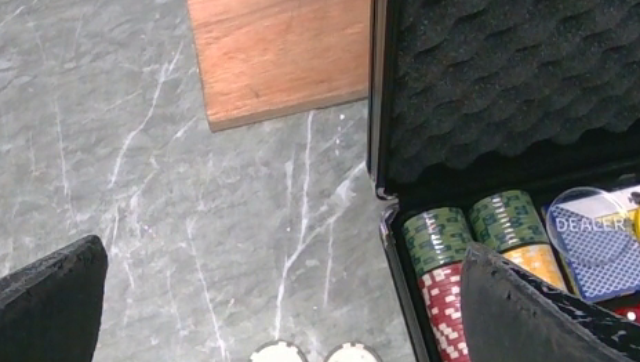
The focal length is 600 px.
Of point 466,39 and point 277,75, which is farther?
point 277,75

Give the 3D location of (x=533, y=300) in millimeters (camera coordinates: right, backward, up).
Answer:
(37, -104, -21)

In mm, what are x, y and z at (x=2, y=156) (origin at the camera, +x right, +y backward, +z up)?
(-244, -449, 19)

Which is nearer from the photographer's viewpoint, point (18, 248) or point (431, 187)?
point (431, 187)

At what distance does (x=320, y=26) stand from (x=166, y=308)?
0.241 metres

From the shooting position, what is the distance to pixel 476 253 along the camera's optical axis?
0.449 feet

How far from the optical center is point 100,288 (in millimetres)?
141

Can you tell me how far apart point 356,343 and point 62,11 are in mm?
368

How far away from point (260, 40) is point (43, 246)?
0.221m

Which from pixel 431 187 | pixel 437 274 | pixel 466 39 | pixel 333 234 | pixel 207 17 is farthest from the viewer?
pixel 207 17

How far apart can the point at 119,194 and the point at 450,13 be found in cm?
28.4

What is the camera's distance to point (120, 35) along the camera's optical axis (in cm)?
48.8

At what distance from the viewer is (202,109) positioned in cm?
45.6

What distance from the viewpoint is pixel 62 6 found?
50.4 cm

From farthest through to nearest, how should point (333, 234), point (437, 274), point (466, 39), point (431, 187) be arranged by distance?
point (333, 234), point (431, 187), point (437, 274), point (466, 39)

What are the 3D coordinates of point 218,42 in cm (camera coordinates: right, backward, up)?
(-8.0, -46.8, 10.9)

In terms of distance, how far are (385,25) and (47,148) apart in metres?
0.321

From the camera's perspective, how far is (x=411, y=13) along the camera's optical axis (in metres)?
0.238

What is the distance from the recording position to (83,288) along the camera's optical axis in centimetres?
12.9

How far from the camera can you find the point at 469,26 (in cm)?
26.1

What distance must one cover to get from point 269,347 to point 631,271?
22.7cm

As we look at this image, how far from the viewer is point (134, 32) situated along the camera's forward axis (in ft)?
1.604
